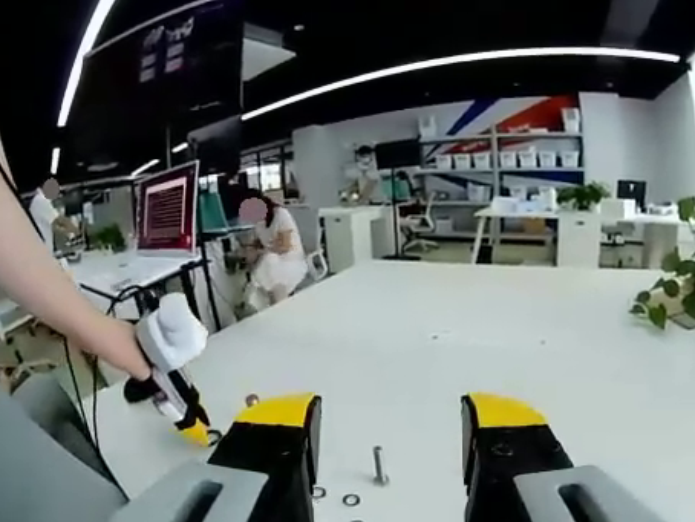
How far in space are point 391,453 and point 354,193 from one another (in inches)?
235.94

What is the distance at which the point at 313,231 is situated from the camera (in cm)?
380.8

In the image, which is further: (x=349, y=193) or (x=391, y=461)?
(x=349, y=193)

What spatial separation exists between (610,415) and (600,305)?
1.494 ft

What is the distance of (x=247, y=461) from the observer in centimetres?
6.9

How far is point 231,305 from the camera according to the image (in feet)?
9.45

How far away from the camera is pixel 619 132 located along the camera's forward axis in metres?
3.68

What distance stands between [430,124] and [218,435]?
6531 millimetres

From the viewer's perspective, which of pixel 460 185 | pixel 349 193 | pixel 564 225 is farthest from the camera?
pixel 349 193

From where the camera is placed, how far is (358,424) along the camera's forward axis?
0.42m

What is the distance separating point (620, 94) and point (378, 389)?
6300 millimetres

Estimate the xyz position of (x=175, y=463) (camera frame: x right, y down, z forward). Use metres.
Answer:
(-0.246, 0.276, 0.334)

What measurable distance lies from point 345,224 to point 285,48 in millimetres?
2277

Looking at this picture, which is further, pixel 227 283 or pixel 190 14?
pixel 227 283

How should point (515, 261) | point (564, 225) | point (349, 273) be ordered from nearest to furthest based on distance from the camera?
point (349, 273), point (564, 225), point (515, 261)

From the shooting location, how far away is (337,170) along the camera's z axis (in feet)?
22.02

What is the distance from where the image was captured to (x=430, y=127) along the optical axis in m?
5.92

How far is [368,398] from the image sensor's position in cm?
47.7

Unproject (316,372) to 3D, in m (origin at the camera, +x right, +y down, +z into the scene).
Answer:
(-0.060, 0.205, 0.569)

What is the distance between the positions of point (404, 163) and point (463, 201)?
1979 mm

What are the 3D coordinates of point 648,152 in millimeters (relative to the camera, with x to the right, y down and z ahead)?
(4971, -1833, 3394)

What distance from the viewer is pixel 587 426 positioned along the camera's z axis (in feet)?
1.00
